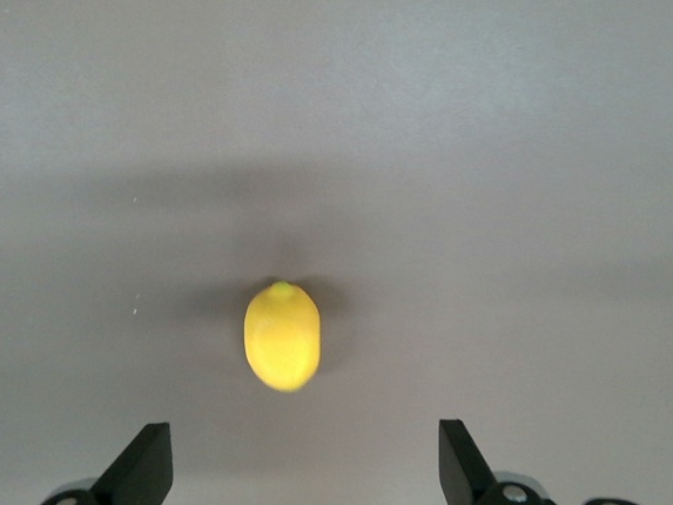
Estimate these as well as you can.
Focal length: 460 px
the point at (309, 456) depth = 43.1 cm
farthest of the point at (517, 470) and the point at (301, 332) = The point at (517, 470)
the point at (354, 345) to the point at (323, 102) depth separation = 5.5 cm
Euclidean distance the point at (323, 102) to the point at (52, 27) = 20.5 cm
